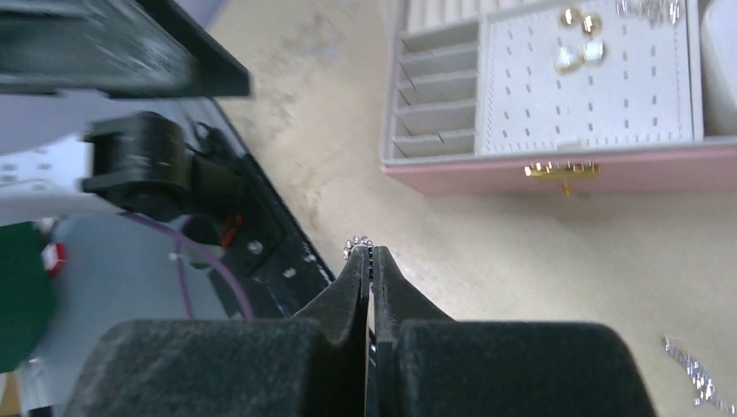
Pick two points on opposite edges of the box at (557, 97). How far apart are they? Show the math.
Physical size ≈ 17.5 cm
Endpoints: (388, 97), (701, 97)
Size in the image = 701 - 388 = 313 px
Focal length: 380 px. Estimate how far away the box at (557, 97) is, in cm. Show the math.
Depth = focal length * physical size / size in the image = 380 * 17.5 / 313 = 21.2 cm
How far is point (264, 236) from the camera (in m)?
0.40
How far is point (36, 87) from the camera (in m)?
0.12
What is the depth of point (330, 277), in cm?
36.6
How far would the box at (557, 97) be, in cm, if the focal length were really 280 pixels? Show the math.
Depth = focal length * physical size / size in the image = 280 * 17.5 / 313 = 15.7 cm
